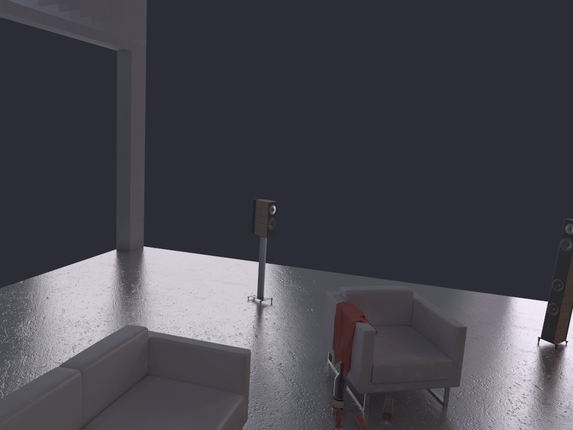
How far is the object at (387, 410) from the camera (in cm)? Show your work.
Endpoints: (389, 396), (386, 428)
Physical size ~ 25.9 cm
Size in pixels = sqrt((389 - 386)**2 + (428 - 396)**2) = 32 px
Focal length ~ 500 px
Distance = focal length * physical size / size in pixels = 500 * 25.9 / 32 = 404.7 cm
